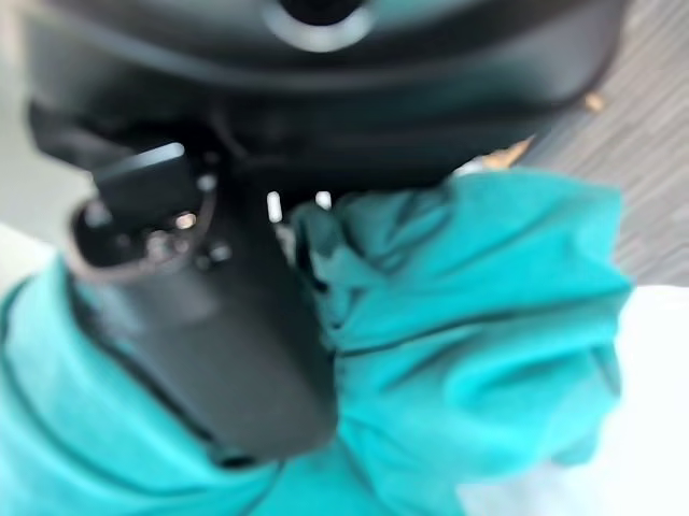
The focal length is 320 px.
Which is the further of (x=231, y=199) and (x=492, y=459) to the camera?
(x=492, y=459)

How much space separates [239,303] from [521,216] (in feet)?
0.259

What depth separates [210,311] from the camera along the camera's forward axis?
0.207 ft

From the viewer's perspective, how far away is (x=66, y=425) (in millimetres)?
93

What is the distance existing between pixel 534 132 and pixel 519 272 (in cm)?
4.3

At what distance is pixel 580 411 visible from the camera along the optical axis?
0.096 m

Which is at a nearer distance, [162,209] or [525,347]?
[162,209]

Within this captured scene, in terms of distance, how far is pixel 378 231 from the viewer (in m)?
0.092

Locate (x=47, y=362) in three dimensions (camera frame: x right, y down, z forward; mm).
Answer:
(-84, 27, 92)

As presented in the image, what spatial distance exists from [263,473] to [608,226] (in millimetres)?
135

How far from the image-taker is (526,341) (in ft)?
0.305

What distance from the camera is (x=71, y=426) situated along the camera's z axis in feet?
0.306

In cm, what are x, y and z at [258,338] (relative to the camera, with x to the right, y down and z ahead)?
(-1.9, 1.5, 7.2)

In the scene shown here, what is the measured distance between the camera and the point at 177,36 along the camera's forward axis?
0.143 ft

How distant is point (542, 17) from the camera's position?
0.045 metres

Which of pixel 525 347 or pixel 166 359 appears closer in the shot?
pixel 166 359

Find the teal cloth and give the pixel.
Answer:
(484,354)

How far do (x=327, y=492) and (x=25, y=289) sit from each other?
0.120 metres
